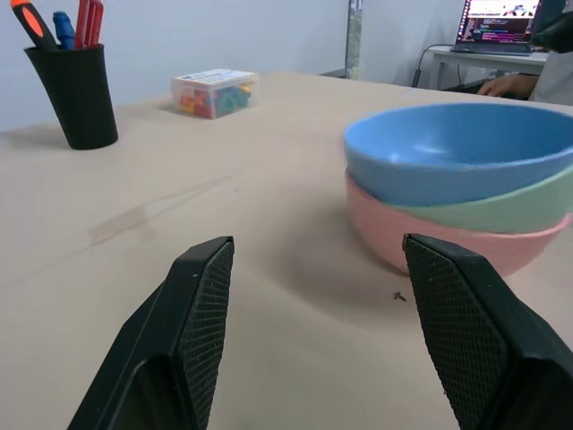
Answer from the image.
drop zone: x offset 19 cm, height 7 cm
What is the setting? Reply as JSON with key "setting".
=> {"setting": "indoor room with a table"}
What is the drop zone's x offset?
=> 19 cm
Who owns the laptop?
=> Can't tell from the photo.
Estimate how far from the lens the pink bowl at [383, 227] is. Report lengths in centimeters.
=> 20.7 cm
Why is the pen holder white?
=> The pen holder is actually black, not white.
